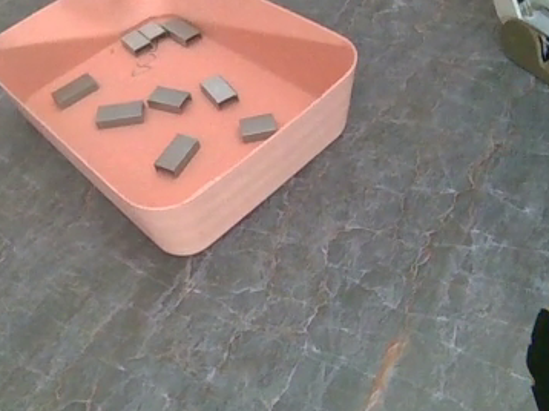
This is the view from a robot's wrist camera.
Prompt: How far ahead of the fingertips is the staples near (169, 98), measured along the gripper's pointing direction? Use a full sentence.
Response: The gripper's remaining advance to be level with the staples near (169, 98) is 9.3 inches.

Prompt: What left-right shift would put the TCP in line with the staples near (169, 98)? Use a full sentence.
Response: Measured sideways from the fingers, the position of the staples near (169, 98) is 1.3 inches to the left.

Prompt: Compute the lateral displacement of the stapler near (548, 23) from the center of the fingertips. Use a full sentence.
Response: Relative to the jaws, the side-to-side position of the stapler near (548, 23) is 6.3 inches to the right.

Prompt: Distance from the end of the fingers to the salmon-pink tray near (232, 197), please. Use a full sentence.
Response: The Euclidean distance from the gripper fingertips to the salmon-pink tray near (232, 197) is 6.3 inches.

Prompt: If the hand keeps moving straight where it points, how far until the fingertips are level with the stapler near (548, 23)? Use a full sentence.
Response: The gripper's remaining advance to be level with the stapler near (548, 23) is 9.0 inches.

